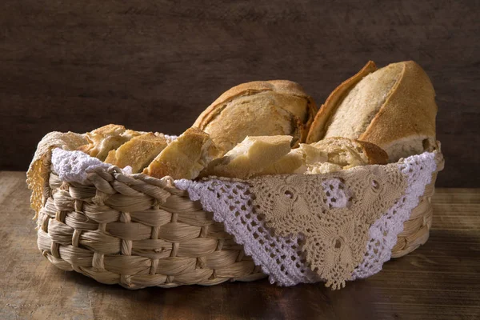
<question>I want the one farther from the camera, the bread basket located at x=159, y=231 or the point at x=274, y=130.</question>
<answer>The point at x=274, y=130.</answer>
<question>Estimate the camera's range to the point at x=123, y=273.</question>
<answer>About 82.0 centimetres.</answer>
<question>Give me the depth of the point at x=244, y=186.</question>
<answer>About 81.9 centimetres.</answer>
